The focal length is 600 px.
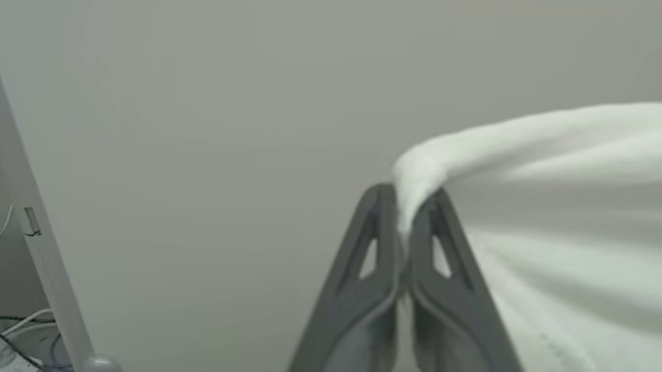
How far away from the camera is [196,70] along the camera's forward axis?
21.37 inches

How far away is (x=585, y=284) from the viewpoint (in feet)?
0.395

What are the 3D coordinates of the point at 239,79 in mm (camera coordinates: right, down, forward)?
(-83, -98, 550)

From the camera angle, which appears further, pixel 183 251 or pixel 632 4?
pixel 183 251

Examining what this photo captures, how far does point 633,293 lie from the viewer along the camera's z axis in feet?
0.401

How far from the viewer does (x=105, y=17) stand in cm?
51.3

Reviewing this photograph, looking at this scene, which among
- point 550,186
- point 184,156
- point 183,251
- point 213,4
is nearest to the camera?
point 550,186

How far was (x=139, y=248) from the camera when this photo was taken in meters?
0.640

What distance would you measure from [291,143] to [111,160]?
0.172 meters

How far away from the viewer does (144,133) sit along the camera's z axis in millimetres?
572

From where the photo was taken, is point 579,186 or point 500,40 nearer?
point 579,186

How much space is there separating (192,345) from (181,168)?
239mm

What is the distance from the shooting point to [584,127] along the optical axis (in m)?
0.116

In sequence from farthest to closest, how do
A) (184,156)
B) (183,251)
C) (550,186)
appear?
(183,251) → (184,156) → (550,186)

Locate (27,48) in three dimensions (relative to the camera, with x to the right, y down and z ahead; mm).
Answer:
(-259, -119, 523)

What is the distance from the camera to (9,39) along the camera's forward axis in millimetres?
519

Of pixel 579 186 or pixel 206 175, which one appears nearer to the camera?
pixel 579 186

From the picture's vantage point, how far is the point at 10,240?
138.3 centimetres

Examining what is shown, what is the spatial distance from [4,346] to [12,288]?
230 millimetres

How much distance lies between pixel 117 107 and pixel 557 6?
417 mm

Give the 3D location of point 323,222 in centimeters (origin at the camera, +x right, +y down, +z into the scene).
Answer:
(-0.7, 3.8, 63.9)

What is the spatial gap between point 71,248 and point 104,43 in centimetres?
23.0

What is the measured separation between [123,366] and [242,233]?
0.239 meters
